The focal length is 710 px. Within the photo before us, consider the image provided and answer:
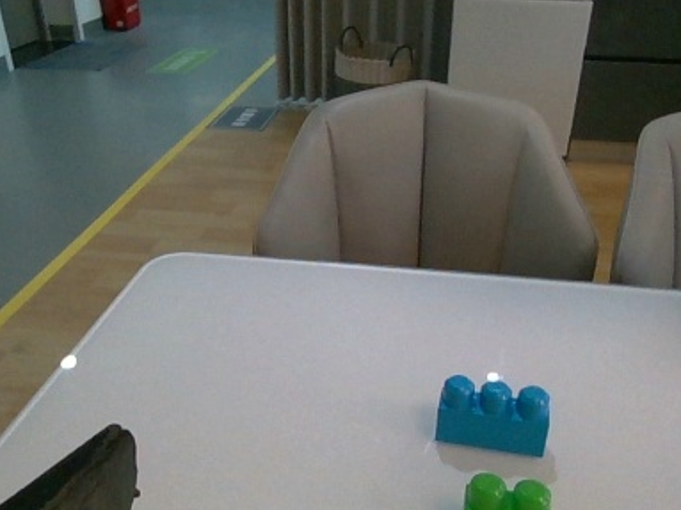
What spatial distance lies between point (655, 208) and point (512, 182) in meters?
0.192

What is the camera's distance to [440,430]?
61.4cm

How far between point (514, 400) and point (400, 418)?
112 mm

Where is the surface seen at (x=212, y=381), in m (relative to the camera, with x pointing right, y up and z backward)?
(-0.129, -0.128, -0.712)

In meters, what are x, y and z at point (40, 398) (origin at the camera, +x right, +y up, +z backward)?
(-0.292, -0.141, -0.687)

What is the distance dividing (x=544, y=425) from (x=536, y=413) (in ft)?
0.049

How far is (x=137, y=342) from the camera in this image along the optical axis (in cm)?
77.6

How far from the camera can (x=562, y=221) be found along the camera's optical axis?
3.119 ft

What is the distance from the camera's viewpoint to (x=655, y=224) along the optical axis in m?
0.946

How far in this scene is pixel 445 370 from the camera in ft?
2.372

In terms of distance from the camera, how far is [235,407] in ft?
2.212

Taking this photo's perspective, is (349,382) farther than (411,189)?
No

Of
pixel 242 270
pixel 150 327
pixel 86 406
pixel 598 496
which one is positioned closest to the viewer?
pixel 598 496

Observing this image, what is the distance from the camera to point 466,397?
23.39 inches

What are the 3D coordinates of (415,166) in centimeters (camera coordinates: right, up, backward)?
(10.7, 12.6, -102.7)

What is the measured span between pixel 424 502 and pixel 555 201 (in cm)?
52.8

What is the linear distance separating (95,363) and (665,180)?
0.756 metres

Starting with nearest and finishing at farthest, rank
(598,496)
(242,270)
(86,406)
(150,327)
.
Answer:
(598,496) → (86,406) → (150,327) → (242,270)

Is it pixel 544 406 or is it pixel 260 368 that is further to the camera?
pixel 260 368

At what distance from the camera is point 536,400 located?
585 mm

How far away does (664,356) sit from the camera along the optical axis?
750 mm

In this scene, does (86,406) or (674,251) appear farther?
(674,251)

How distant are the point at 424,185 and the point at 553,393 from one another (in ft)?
1.398
